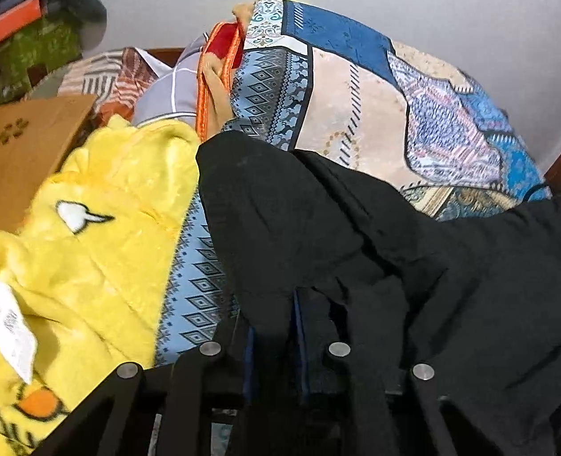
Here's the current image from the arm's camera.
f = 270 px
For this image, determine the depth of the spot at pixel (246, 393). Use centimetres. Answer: 6.5 cm.
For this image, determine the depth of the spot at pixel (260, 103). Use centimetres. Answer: 27.7 cm.
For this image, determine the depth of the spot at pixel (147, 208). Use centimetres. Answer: 21.3 cm.
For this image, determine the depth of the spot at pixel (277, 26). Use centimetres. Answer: 27.8 cm.
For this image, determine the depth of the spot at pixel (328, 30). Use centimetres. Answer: 31.4 cm.
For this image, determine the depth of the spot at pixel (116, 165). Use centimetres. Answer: 21.8 cm.
